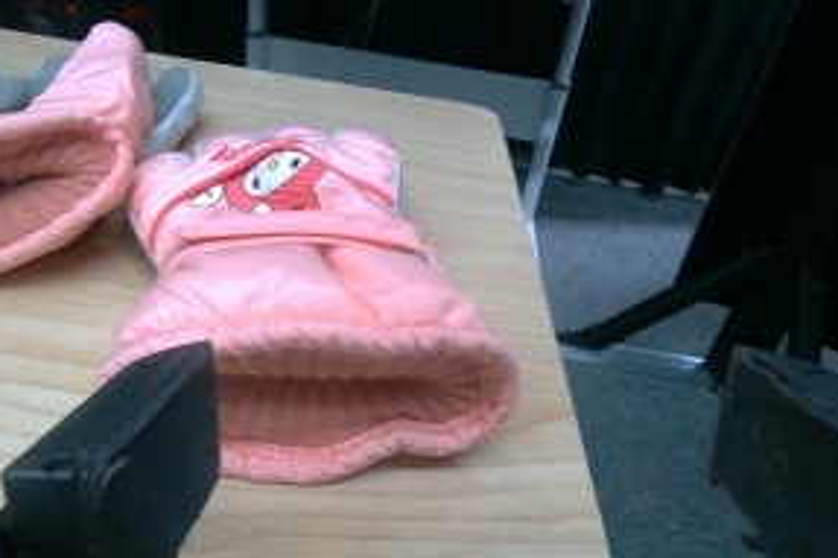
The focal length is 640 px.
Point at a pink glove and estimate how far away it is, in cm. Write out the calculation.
Location: (366, 369)
Edges: (117, 343), (439, 271)
Span in pixels = √((439 − 117)² + (343 − 271)²) = 330 px
Actual span ≈ 8.0 cm
Distance from the camera = focal length × actual span / span in pixels = 640 × 8.0 / 330 = 15.5 cm
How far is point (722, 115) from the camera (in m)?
1.976
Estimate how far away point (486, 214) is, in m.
0.321
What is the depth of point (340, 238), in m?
0.173
